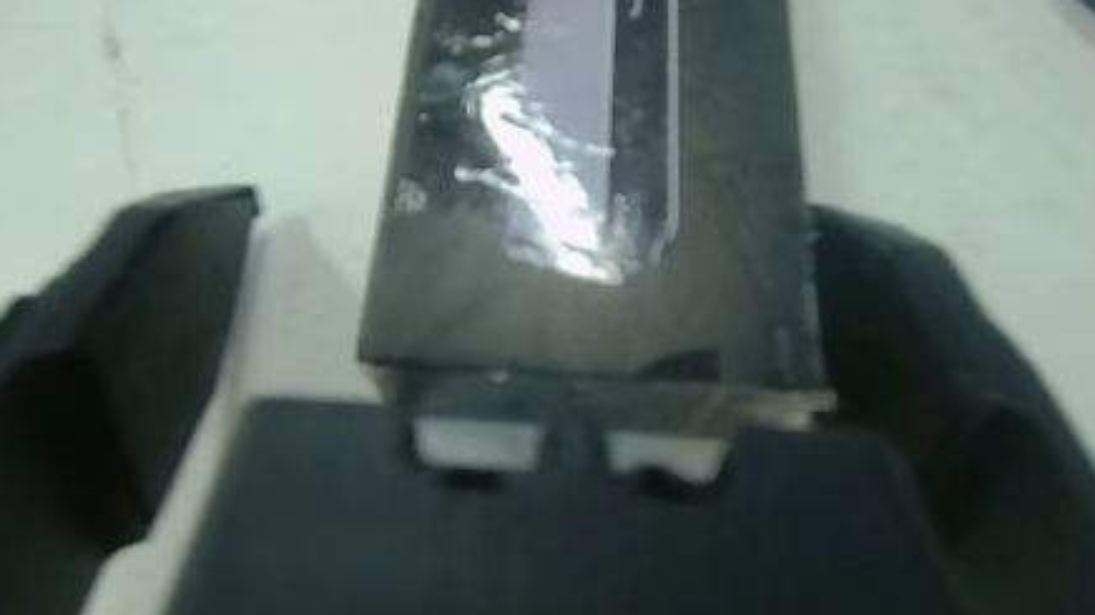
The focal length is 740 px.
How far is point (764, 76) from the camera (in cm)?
9.8
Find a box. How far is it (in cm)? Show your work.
Pixel: (593, 222)
Edges: (403, 91), (794, 99)
Size in pixels = √((794 - 403)² + (99 - 91)²) = 391 px
Real size ≈ 5.2 cm
Distance = focal length · real size / size in pixels = 740 · 5.2 / 391 = 9.8 cm
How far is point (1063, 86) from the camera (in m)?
0.125
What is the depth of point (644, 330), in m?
0.084
